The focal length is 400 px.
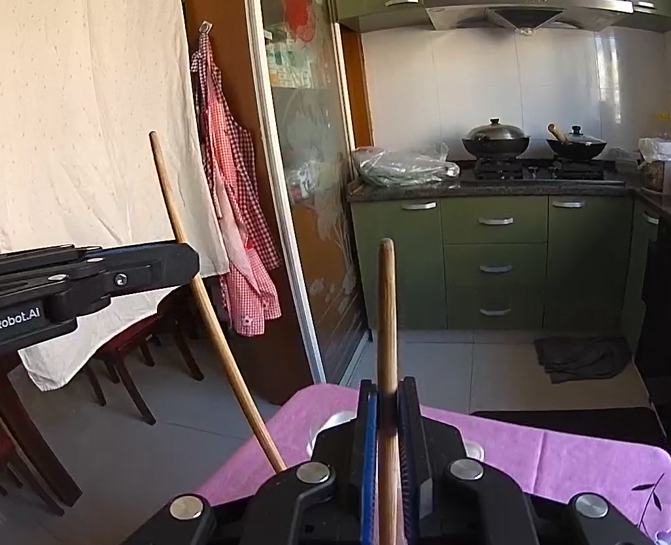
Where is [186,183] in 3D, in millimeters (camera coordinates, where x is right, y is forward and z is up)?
(-498, 1252, 295)

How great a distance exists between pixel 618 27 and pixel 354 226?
1.846m

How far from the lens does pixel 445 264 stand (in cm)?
178.1

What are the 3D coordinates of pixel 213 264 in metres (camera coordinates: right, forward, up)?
(-0.409, 1.309, 0.030)

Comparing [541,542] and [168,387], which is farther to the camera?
[168,387]

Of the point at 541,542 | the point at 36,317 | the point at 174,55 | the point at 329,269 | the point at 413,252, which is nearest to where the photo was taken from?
the point at 541,542

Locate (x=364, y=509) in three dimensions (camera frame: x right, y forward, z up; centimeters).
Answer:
(0.5, 7.2, -4.8)

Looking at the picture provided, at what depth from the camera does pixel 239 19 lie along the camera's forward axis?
1.104 metres

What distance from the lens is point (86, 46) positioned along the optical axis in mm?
815

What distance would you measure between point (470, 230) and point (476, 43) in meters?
1.066

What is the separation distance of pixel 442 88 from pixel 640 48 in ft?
3.915

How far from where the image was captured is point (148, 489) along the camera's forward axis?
1.327m

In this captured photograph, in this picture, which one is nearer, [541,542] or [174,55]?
[541,542]

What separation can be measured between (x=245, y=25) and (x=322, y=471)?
1.360 meters

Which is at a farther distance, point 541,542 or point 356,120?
point 356,120

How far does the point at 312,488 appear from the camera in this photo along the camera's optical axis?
74 millimetres

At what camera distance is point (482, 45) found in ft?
5.896

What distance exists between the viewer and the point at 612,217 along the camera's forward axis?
1.415 metres

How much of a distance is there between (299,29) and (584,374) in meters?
1.873

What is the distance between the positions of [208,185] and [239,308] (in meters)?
0.419

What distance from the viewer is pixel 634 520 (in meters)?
0.288

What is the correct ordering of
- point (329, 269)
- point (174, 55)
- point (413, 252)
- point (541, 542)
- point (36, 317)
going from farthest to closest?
1. point (413, 252)
2. point (329, 269)
3. point (174, 55)
4. point (36, 317)
5. point (541, 542)

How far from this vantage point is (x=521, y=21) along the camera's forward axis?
4.881ft
